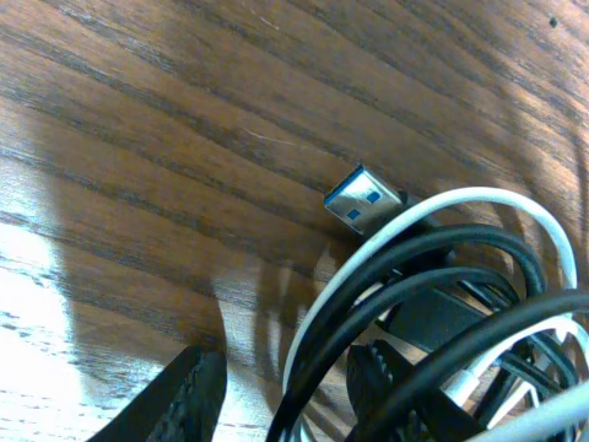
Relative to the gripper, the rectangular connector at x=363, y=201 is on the right.
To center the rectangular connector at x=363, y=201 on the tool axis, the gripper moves 20 millimetres right and 36 millimetres up.
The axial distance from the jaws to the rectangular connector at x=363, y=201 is 13 millimetres.
